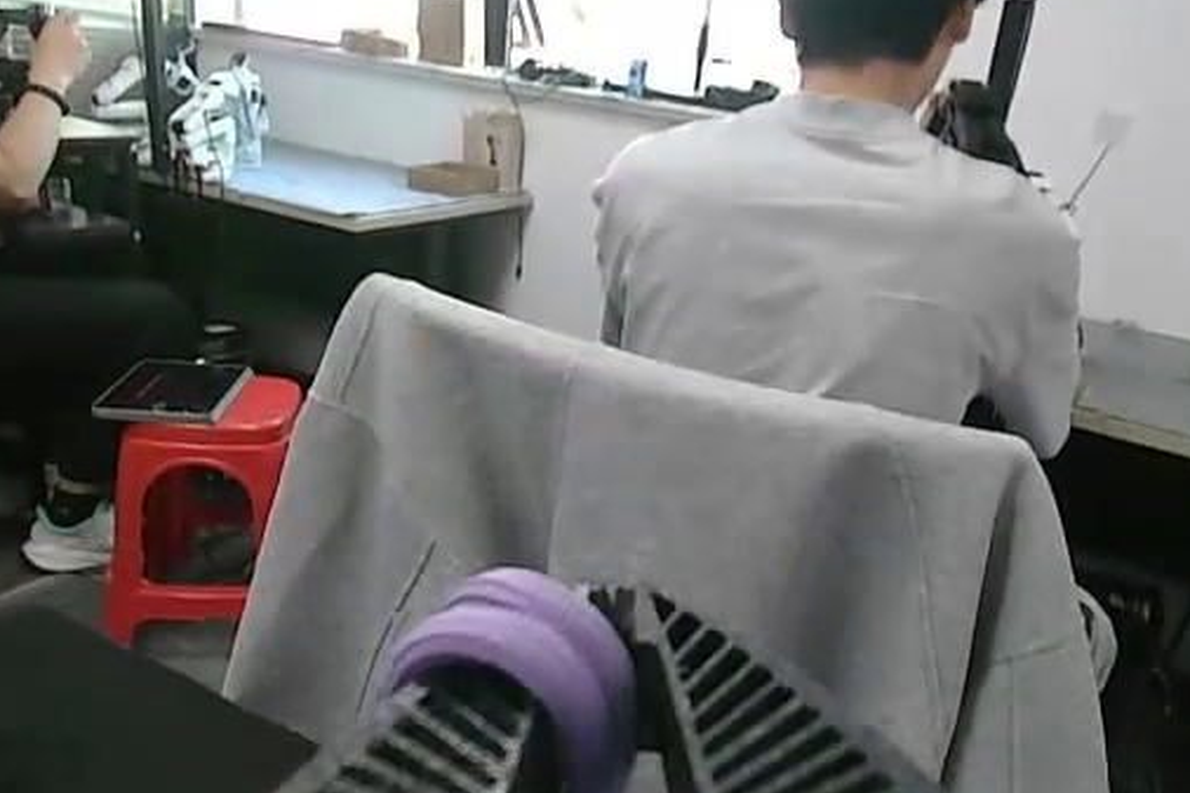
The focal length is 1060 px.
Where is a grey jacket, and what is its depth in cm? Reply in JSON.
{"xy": [878, 547], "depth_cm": 60.6}
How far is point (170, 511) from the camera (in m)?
1.934
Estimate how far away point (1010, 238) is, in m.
0.889
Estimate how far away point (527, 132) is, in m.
2.295
